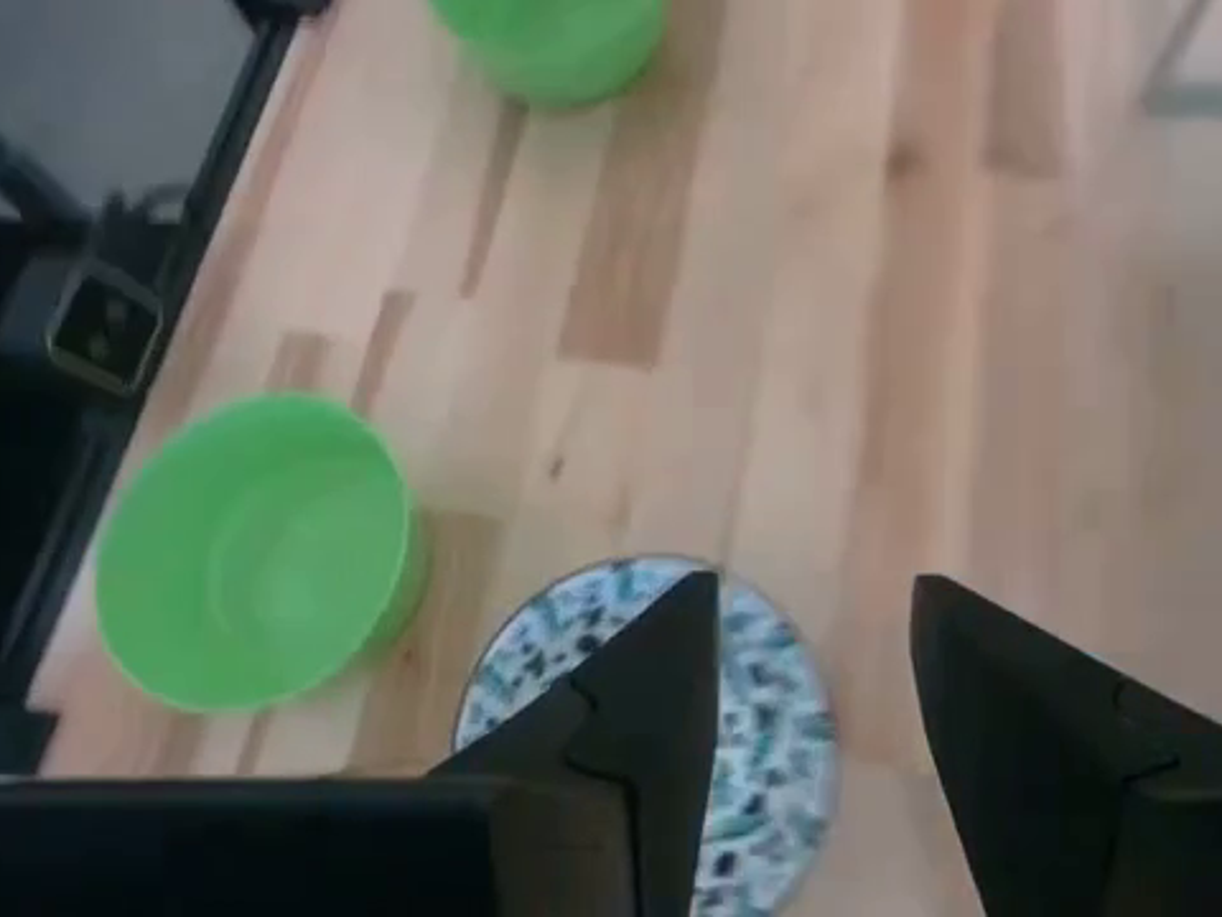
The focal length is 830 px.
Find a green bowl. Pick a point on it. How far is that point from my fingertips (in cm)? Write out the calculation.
Where the fingertips would meet: at (813, 606), depth: about 10.9 cm
Green bowl: at (260, 548), depth: about 34.4 cm
Ahead = object depth - fingertip depth = 34.4 - 10.9 = 23.5 cm
Right of the fingertips: about -20.9 cm
Down from the fingertips: about 1.6 cm
Distance = sqrt(ahead^2 + right^2 + down^2) = sqrt(23.5^2 + (-20.9)^2 + 1.6^2) = 31.5 cm
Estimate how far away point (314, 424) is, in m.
0.326
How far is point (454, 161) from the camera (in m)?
0.404
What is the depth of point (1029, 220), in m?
0.368
